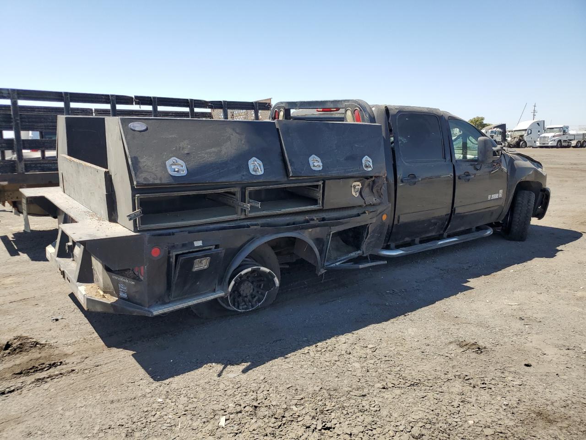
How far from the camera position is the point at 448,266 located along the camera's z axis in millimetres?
6031

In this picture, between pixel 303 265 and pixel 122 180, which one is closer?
pixel 122 180

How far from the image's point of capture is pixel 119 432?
2662 mm

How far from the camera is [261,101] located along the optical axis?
9578 millimetres

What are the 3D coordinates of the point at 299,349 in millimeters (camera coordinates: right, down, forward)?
(58, 1136, 3688)

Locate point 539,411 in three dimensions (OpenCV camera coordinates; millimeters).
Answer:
(1699, 1317, 2904)

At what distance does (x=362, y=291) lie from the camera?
16.6 feet

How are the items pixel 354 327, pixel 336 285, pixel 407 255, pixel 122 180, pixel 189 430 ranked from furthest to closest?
pixel 407 255 > pixel 336 285 > pixel 354 327 > pixel 122 180 > pixel 189 430

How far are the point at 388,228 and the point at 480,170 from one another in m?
1.98

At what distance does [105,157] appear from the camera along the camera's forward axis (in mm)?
5414

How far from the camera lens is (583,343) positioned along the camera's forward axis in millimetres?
3838

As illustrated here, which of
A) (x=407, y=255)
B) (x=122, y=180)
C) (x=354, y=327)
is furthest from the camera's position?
(x=407, y=255)

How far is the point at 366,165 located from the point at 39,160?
215 inches

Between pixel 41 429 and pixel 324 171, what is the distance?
314cm

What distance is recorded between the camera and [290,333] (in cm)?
397

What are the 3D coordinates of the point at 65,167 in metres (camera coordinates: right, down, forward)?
(-2.65, -0.61, 4.92)

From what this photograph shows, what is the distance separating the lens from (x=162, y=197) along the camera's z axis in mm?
3885

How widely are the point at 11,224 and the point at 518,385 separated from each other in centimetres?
897

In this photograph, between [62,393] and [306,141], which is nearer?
[62,393]

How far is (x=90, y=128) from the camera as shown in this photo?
5133 mm

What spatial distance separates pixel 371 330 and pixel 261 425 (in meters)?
1.67

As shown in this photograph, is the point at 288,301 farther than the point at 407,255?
No

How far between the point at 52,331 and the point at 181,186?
6.28 ft
